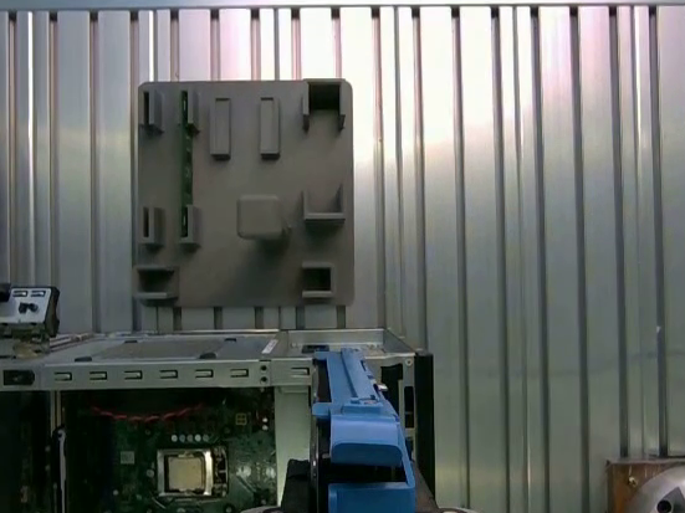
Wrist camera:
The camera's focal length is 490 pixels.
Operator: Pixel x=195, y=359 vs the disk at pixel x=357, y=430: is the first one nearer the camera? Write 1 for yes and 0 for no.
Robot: 0
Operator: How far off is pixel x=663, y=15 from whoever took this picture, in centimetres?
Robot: 50.7 cm
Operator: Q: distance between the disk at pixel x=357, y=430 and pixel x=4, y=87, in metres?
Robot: 0.527 m
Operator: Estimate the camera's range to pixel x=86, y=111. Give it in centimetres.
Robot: 47.1 cm
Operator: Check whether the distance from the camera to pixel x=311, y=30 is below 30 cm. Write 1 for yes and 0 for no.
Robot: 0
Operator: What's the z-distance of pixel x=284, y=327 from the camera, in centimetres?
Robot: 47.3 cm
